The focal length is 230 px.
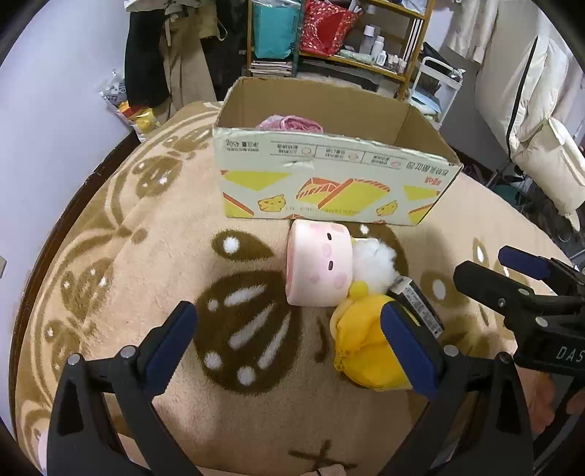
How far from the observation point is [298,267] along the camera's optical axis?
6.95 inches

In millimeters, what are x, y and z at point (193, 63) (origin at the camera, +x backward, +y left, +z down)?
(-661, 399, -728)

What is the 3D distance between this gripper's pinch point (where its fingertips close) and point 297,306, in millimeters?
84

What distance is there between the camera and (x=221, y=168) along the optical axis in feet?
0.58

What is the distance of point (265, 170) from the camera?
0.18 metres

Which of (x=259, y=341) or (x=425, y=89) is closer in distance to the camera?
(x=259, y=341)

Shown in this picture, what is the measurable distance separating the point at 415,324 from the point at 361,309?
0.09 metres

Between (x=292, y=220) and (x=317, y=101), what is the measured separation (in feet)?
0.53

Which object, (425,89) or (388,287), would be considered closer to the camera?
(388,287)

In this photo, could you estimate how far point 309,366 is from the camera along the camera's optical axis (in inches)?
7.15

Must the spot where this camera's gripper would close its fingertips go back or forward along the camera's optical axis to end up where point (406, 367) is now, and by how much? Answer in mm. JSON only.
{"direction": "back", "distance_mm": 57}

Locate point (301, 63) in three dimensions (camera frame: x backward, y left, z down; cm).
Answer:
(-76.7, -5.4, -76.2)

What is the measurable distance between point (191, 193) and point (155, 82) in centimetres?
79.7

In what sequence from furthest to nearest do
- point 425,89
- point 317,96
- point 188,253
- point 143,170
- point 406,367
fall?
point 425,89
point 143,170
point 317,96
point 188,253
point 406,367

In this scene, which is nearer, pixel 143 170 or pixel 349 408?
pixel 349 408

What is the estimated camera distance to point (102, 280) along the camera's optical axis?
19.2 centimetres

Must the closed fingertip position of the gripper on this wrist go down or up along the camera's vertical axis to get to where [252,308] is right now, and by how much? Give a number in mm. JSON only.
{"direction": "down", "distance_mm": 30}

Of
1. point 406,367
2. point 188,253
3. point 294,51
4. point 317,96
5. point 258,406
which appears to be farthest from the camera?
point 294,51

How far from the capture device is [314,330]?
0.20m

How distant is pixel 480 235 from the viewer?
0.927ft

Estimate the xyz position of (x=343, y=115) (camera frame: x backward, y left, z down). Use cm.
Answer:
(-27.1, -7.5, -16.9)

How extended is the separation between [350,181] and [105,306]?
288mm

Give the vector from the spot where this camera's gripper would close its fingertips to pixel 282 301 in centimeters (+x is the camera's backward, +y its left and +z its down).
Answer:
(-7.8, 0.6, 2.5)

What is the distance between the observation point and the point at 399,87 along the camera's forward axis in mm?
743

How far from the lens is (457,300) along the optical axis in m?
0.22

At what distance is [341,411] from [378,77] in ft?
3.61

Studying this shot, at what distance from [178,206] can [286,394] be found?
235 millimetres
